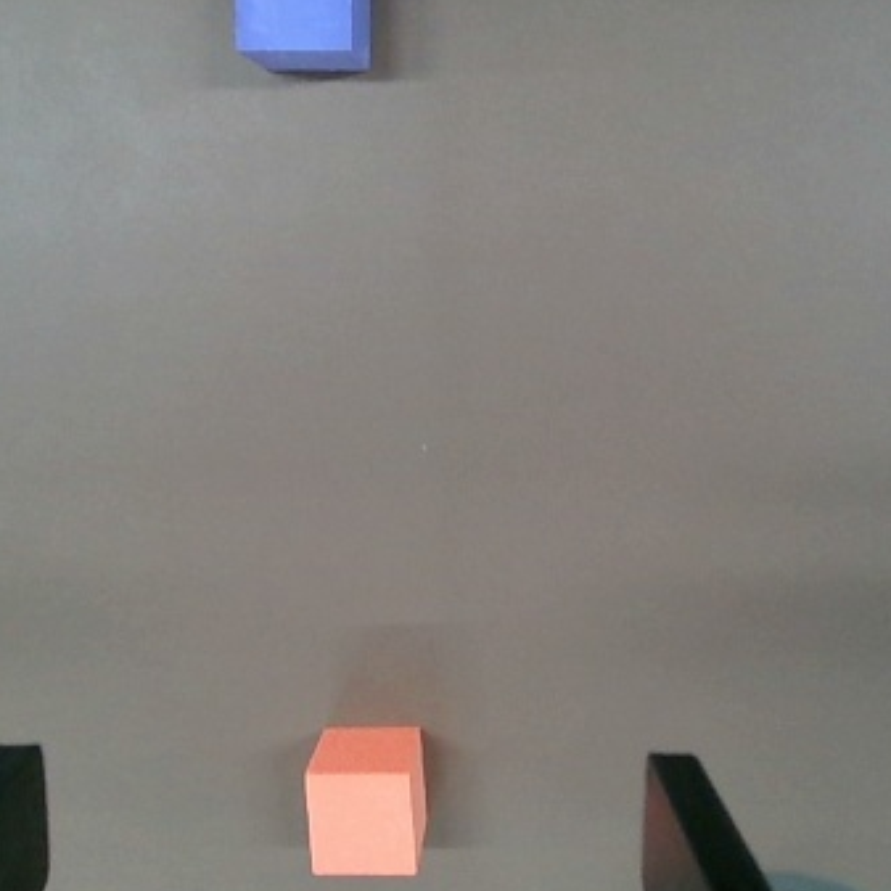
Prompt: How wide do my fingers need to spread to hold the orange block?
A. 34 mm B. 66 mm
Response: B. 66 mm

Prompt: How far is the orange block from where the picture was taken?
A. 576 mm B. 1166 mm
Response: A. 576 mm

